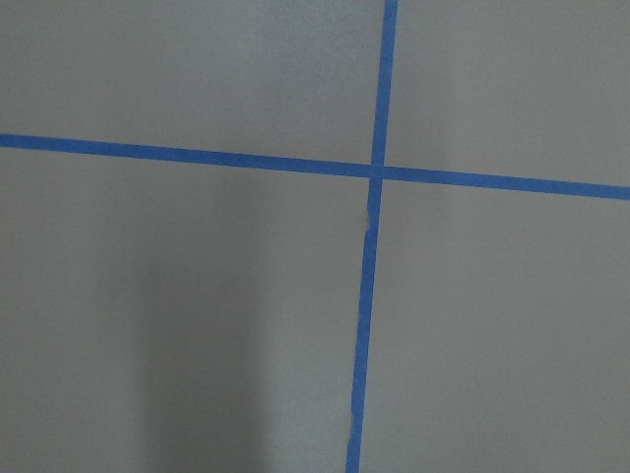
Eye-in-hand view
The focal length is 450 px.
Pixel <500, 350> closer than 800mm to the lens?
Yes

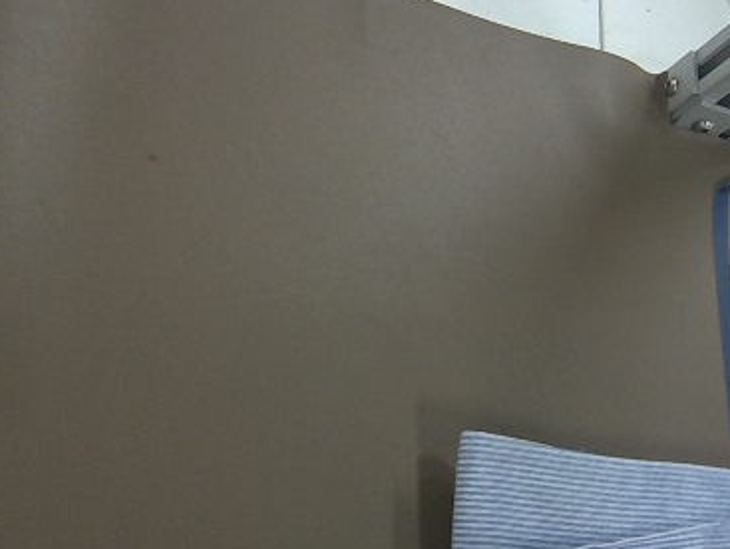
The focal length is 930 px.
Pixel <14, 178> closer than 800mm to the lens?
Yes

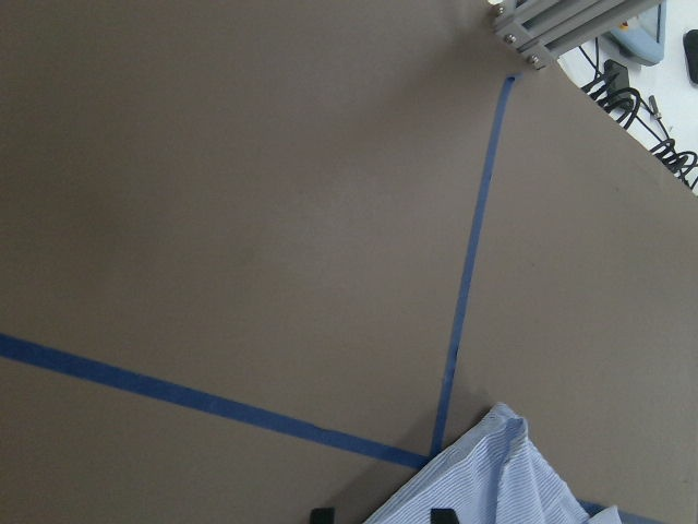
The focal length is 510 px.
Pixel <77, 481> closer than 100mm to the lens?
No

